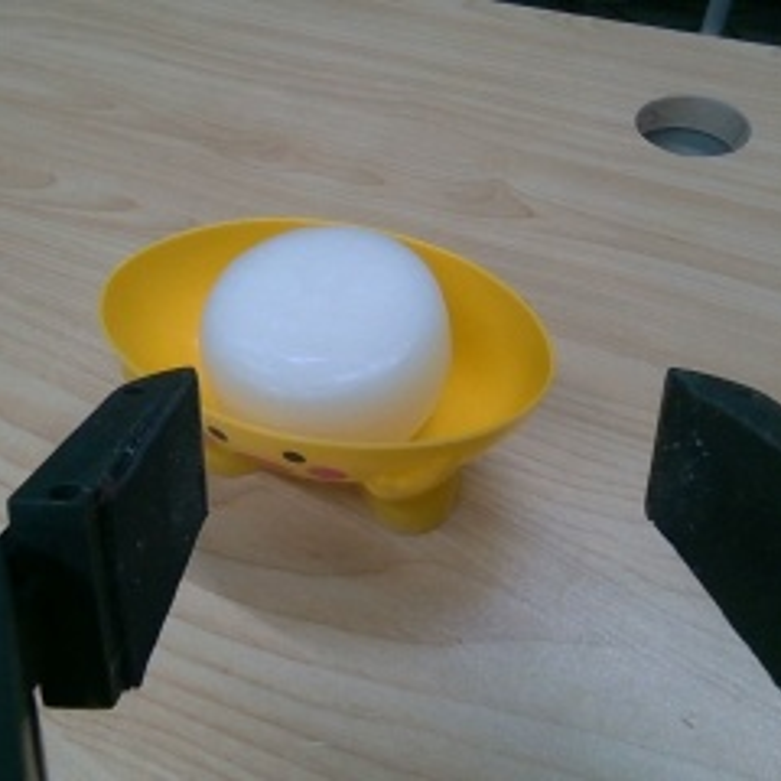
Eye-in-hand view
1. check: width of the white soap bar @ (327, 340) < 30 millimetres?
No
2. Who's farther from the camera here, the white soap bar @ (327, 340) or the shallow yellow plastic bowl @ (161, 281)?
shallow yellow plastic bowl
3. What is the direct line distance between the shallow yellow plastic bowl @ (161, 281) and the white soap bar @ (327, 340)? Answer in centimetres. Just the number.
7.0
